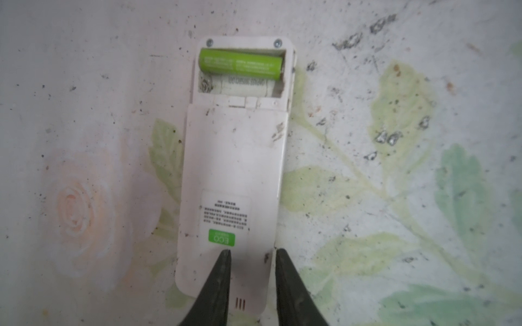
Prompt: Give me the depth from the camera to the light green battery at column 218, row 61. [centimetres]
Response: 10cm from the camera.

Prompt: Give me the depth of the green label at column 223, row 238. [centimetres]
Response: 10cm from the camera.

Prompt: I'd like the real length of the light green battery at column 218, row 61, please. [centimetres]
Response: It's 4cm long.

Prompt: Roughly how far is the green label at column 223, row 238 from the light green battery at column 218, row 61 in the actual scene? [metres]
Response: About 0.09m apart.

